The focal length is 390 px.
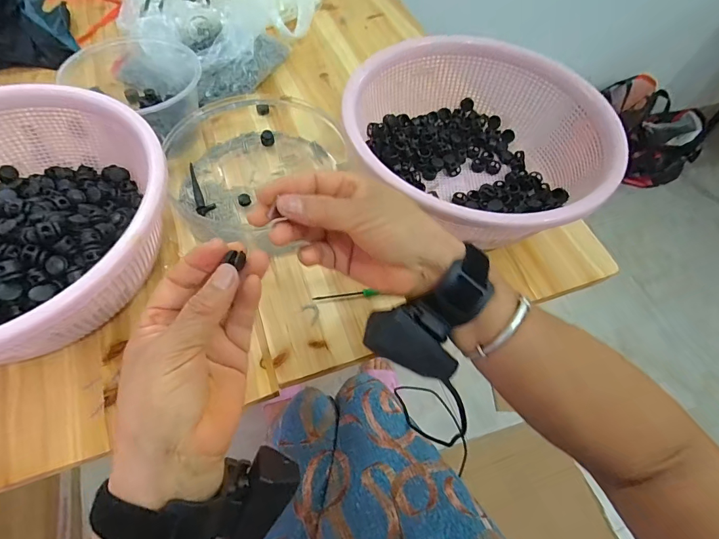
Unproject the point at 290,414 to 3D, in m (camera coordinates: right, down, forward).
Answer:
(-0.108, 0.228, 0.614)

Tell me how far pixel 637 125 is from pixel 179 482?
1818 mm

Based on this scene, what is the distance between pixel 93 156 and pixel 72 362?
0.845 ft

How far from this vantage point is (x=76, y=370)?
0.34 meters

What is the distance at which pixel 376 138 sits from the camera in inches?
18.61

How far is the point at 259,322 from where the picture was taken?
0.38m

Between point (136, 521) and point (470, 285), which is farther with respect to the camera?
point (470, 285)

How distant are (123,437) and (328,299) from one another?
21.6cm

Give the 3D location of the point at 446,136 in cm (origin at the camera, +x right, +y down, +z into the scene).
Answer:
(11.1, -17.1, 49.8)

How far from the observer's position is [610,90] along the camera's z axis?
1412mm

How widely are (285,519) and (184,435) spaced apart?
34.8 centimetres

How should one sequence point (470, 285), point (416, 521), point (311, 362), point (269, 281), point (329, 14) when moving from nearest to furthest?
1. point (470, 285)
2. point (311, 362)
3. point (269, 281)
4. point (416, 521)
5. point (329, 14)

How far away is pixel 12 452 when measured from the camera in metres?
0.31

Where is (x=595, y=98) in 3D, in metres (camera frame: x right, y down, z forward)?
(0.240, -0.174, 0.396)

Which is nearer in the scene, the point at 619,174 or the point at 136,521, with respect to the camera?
the point at 136,521

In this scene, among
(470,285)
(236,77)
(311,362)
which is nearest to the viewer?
(470,285)

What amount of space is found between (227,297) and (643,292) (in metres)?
1.63

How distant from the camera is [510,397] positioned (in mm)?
289

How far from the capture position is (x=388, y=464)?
0.52 meters

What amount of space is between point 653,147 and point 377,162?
1.68 meters

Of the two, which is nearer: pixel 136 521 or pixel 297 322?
pixel 136 521

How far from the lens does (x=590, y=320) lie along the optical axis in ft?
4.11

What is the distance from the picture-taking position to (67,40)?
565 millimetres
